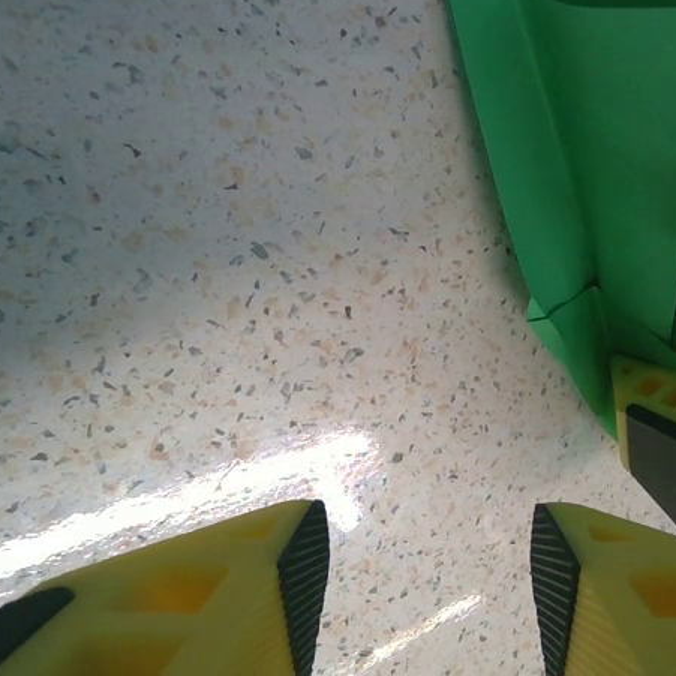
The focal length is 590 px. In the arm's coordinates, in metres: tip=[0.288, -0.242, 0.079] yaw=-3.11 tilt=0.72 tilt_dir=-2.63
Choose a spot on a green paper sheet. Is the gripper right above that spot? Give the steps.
Green paper sheet: at (589, 57)
Spot straight below the gripper: (263, 415)
Offset right in the image ≈ 0.088 m
Offset up in the image ≈ 0.092 m
Image right, in the arm's axes = (cos(yaw), sin(yaw)) = (cos(-3.11), sin(-3.11)) = (-1.000, -0.032)
Image up, in the arm's axes = (-sin(yaw), cos(yaw)) = (0.032, -1.000)
Move = offset right × image right + offset up × image up = 0.088 × (-1.000, -0.032) + 0.092 × (0.032, -1.000) = (-0.085, -0.095) m
Target = tip + move = (0.288, -0.242) + (-0.085, -0.095) = (0.203, -0.337) m
Distance to move = √((-0.085)² + (-0.095)²) = 0.127 m
Lined up (within 0.02 m)? 0.127 ≥ 0.02, so no
